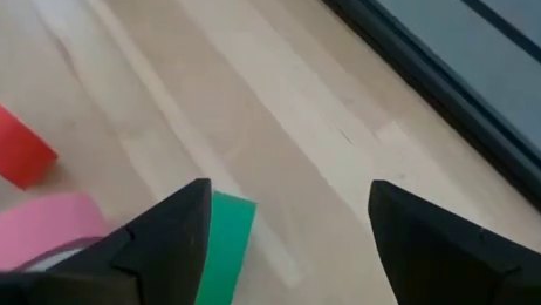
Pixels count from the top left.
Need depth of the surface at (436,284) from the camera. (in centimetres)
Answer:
7.6 cm
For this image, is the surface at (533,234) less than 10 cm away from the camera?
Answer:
no
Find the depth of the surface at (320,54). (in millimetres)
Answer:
282 mm
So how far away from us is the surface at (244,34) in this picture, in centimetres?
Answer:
28.2 cm
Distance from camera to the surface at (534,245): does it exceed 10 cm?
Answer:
yes
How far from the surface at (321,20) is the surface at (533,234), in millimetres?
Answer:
205 mm
